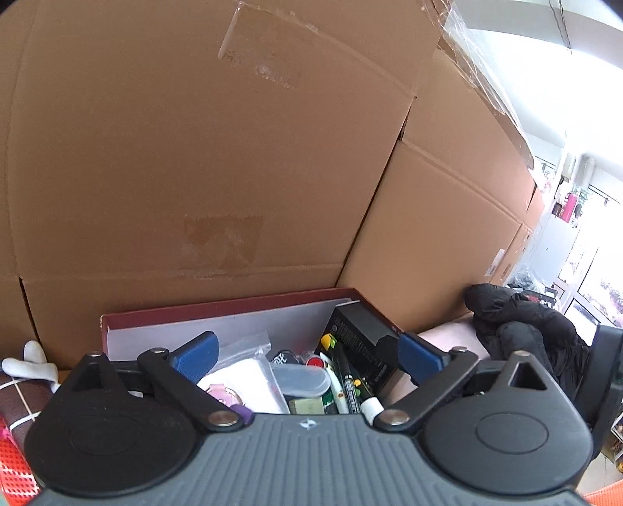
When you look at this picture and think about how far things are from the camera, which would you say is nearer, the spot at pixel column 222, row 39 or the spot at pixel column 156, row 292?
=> the spot at pixel column 222, row 39
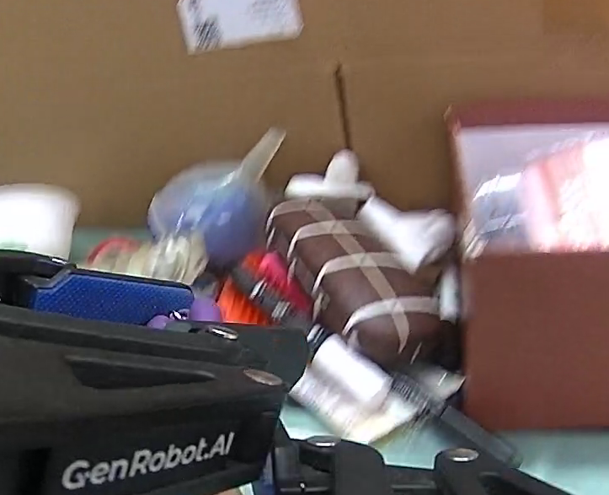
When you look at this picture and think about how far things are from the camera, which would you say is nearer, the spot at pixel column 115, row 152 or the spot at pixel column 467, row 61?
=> the spot at pixel column 467, row 61
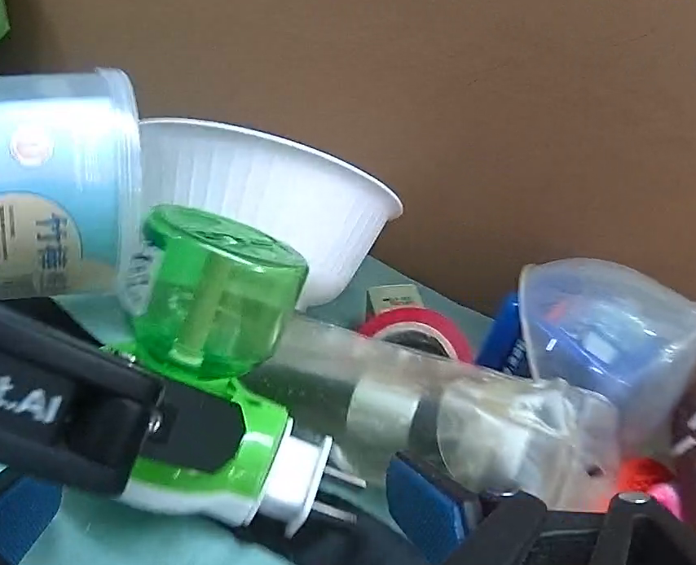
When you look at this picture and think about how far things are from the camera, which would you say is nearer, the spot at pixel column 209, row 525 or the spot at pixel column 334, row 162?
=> the spot at pixel column 209, row 525
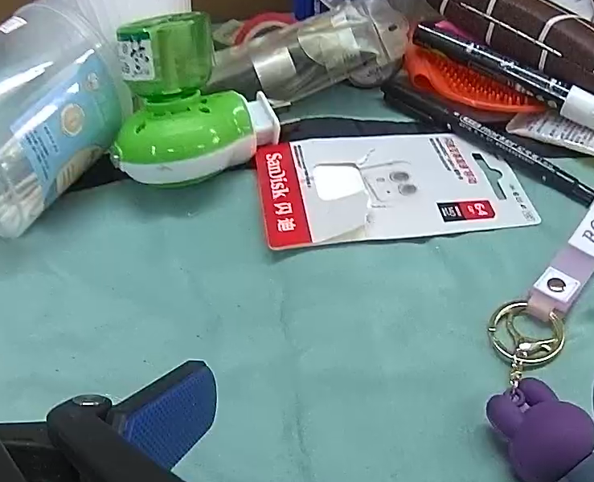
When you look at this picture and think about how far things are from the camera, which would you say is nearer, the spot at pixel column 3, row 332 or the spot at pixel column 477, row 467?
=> the spot at pixel column 477, row 467
